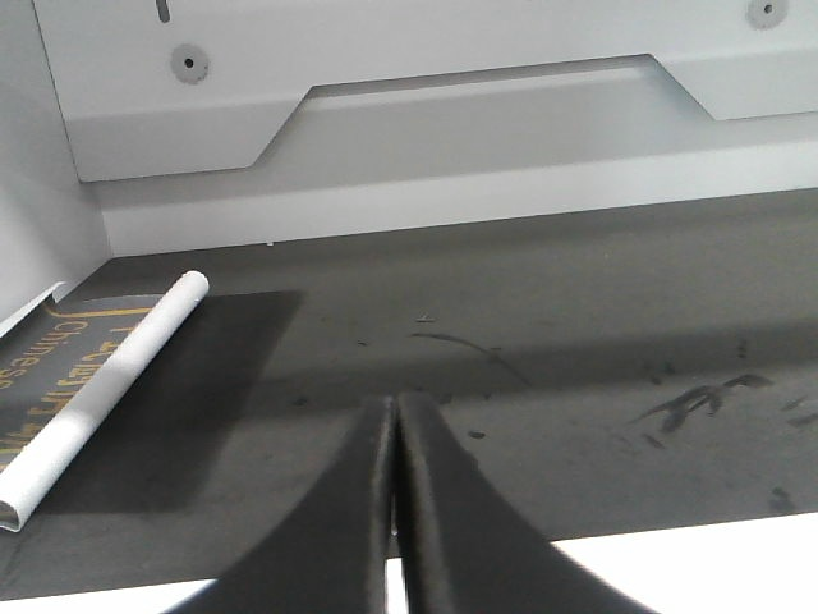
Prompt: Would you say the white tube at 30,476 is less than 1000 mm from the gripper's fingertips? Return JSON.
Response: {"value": true}

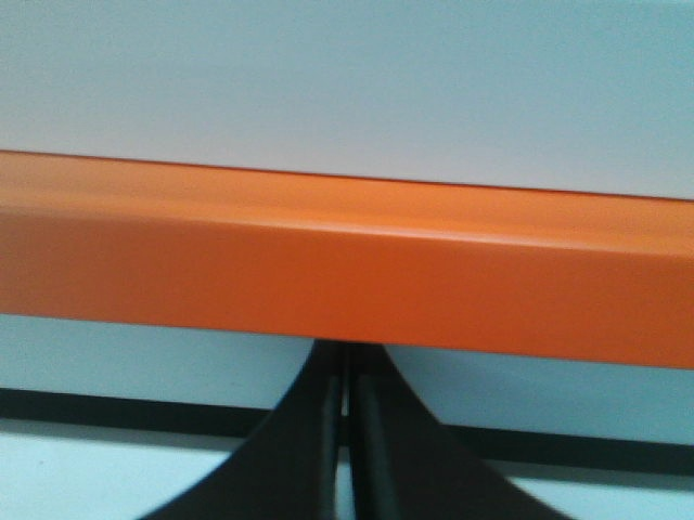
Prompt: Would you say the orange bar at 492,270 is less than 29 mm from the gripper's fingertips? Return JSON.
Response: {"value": false}

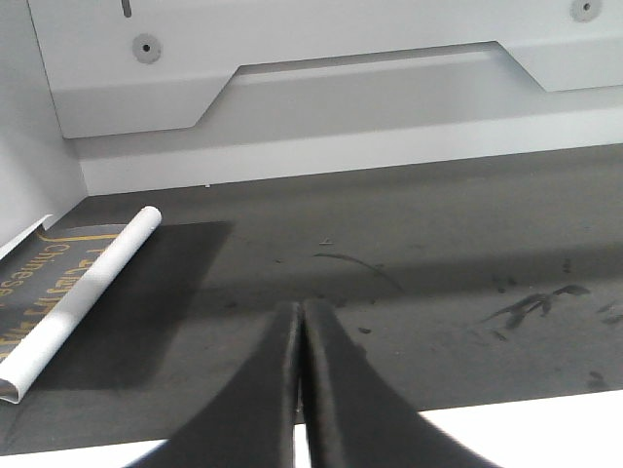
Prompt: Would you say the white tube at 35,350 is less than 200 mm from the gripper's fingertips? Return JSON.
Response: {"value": false}

